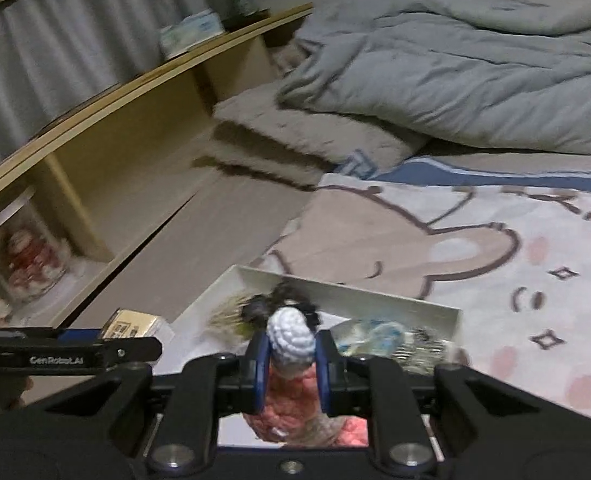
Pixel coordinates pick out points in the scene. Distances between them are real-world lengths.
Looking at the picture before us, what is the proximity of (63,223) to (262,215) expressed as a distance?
42.5 centimetres

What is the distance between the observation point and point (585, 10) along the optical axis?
26.75 inches

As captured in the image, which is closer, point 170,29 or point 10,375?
point 10,375

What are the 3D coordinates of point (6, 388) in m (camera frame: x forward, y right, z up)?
(0.217, -0.201, -0.103)

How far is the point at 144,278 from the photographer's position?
718 mm

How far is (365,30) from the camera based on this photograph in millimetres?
880

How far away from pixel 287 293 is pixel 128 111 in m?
0.82

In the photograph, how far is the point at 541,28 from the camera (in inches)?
28.94

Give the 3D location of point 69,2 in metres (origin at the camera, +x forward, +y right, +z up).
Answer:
(0.862, -0.630, 0.662)

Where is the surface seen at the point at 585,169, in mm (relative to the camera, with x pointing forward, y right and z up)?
(545, 484, 117)

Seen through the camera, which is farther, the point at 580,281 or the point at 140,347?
the point at 580,281

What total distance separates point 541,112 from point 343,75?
38.1 cm

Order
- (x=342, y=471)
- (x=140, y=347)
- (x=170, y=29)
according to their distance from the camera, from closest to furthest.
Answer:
(x=342, y=471) < (x=140, y=347) < (x=170, y=29)

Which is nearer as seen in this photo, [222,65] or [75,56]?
[75,56]

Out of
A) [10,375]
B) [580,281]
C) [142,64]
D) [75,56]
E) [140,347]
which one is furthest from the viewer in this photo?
[142,64]

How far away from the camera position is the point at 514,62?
0.69 metres

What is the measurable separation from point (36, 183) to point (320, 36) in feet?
2.14

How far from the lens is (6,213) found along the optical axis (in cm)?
61.4

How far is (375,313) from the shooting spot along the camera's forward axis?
1.464 feet

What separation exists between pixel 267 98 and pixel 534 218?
1.939 ft

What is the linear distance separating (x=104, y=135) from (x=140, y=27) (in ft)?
1.32

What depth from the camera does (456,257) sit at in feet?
1.64

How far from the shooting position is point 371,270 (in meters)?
0.55
